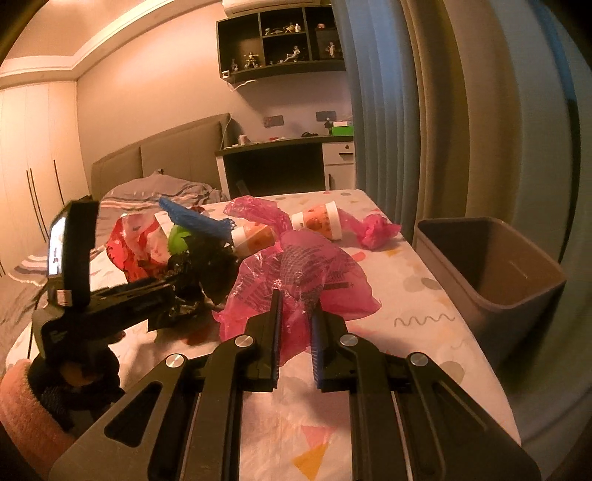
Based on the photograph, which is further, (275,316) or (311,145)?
(311,145)

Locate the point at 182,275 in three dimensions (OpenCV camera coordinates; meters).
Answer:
(-0.126, 0.039, 0.234)

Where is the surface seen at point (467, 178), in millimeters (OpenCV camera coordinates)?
(387, -143, 392)

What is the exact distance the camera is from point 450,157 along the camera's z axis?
1.335 ft

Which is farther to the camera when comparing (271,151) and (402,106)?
(271,151)

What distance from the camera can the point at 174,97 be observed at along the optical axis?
1.616 m

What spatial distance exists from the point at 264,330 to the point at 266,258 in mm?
59

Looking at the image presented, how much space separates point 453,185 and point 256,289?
51.9 centimetres

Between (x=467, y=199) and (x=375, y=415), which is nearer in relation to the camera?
(x=375, y=415)

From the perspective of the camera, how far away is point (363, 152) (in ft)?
3.761

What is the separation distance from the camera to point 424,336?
195mm

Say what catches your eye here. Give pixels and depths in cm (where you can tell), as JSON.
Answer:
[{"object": "grey bin", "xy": [491, 293]}, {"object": "black bag", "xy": [207, 266], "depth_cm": 26.0}, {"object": "pink plastic bag", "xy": [303, 269], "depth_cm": 11.7}]

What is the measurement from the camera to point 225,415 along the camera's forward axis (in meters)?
0.045

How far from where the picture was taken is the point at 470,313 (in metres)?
0.187

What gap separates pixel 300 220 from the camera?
1.256 ft

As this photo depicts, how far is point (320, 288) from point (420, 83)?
595mm

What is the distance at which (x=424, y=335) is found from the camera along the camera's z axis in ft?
0.644
